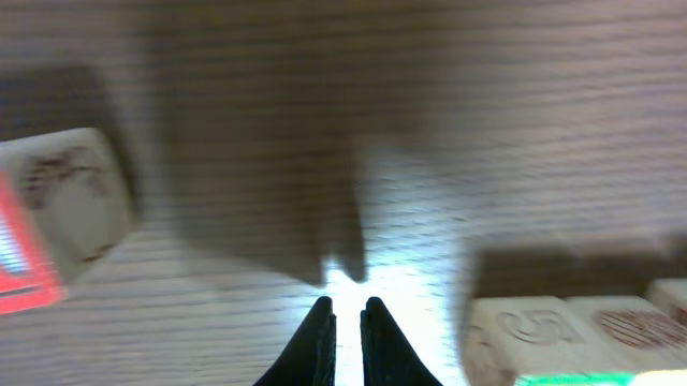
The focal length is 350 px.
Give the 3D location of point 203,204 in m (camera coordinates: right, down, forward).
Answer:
(-0.039, 0.003, 0.094)

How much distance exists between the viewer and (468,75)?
8.7cm

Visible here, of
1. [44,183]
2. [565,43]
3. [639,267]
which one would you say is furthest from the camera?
[639,267]

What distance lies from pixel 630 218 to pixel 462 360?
0.228 feet

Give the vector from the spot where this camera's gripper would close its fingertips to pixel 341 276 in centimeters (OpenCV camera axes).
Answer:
(0.0, -0.9, 0.9)

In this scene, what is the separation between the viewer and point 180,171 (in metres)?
0.091

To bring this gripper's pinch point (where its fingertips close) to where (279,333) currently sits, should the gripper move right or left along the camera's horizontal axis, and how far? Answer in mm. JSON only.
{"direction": "left", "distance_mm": 20}

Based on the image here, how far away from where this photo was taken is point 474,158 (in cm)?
9.5

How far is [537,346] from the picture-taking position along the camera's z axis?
9.1cm

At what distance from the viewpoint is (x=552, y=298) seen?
111 millimetres

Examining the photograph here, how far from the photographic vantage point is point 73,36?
0.079m

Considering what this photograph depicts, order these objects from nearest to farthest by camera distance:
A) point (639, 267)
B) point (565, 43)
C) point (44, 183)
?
point (44, 183)
point (565, 43)
point (639, 267)

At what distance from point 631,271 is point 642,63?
65 mm

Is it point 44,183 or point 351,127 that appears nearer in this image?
point 44,183

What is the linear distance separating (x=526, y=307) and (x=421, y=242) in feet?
0.129

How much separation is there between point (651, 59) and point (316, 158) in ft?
0.296

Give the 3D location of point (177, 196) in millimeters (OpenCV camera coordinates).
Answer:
(-45, 1, 93)

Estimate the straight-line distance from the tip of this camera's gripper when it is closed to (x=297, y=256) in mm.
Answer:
21

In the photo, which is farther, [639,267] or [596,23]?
[639,267]

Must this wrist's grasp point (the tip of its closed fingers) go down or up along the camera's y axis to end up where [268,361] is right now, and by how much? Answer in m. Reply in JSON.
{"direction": "down", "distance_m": 0.022}

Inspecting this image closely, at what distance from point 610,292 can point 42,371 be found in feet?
0.604

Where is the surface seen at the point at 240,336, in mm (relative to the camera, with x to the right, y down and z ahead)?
(-33, 45, 110)

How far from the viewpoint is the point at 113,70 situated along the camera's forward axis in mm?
82

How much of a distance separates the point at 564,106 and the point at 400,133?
0.044m

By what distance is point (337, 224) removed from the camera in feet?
0.324

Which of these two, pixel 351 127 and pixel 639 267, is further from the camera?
pixel 639 267

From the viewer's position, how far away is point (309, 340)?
0.236ft
